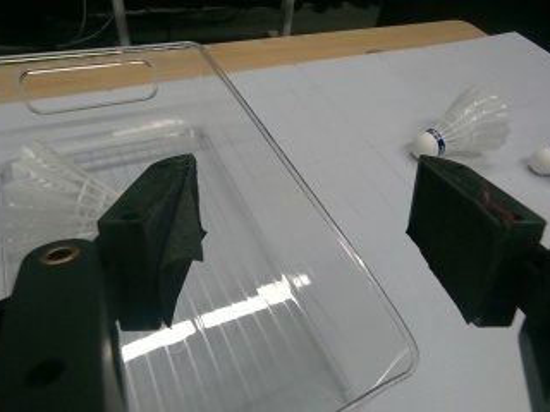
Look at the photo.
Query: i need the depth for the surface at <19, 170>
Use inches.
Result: 7.9 in.
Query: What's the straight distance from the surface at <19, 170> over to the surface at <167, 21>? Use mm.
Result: 1933 mm.
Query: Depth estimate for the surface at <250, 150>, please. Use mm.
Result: 241 mm.
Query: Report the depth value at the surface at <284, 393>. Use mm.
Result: 192 mm.
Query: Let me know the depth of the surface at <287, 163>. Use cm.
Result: 19.8 cm.
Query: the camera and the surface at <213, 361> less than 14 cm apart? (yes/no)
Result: No.
